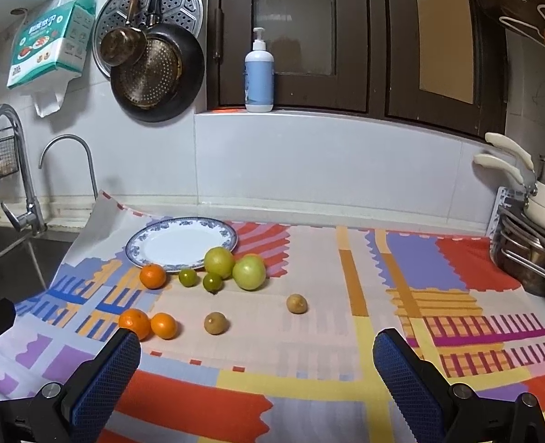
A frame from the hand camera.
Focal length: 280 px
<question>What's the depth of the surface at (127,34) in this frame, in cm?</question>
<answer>40.2 cm</answer>
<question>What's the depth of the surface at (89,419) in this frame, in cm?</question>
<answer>5.5 cm</answer>
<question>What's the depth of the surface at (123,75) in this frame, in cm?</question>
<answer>48.0 cm</answer>
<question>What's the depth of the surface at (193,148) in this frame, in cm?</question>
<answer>58.1 cm</answer>
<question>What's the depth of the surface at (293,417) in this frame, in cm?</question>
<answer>22.0 cm</answer>
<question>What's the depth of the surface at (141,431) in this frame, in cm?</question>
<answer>18.6 cm</answer>
